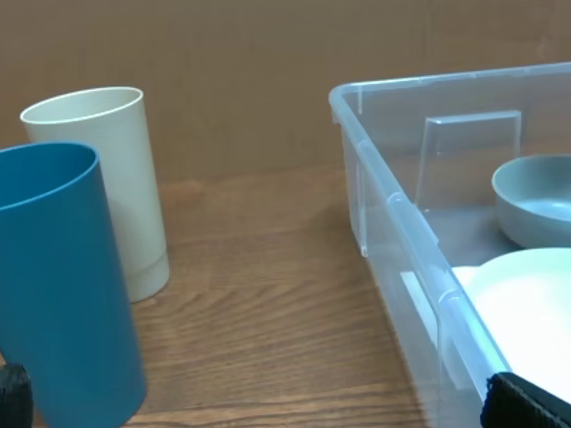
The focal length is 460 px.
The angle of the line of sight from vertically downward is 61°.
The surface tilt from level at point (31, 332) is 86°.
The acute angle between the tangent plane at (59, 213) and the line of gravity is 1°.
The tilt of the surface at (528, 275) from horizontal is 37°.
